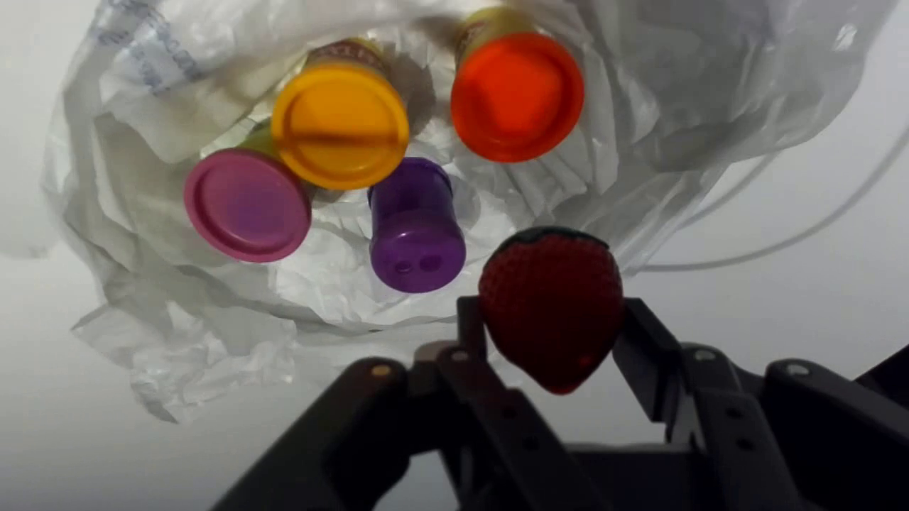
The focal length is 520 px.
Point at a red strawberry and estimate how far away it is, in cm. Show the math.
Location: (557, 313)
Endpoints: (494, 252), (612, 346)
Span in the image = sqrt((612 - 494)^2 + (346 - 252)^2) = 151 px
Real span ≈ 4.5 cm
Distance from the camera = focal length * real span / span in the image = 520 * 4.5 / 151 = 15.5 cm
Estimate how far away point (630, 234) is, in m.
0.294
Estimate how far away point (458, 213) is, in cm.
29.1
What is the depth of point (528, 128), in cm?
20.6
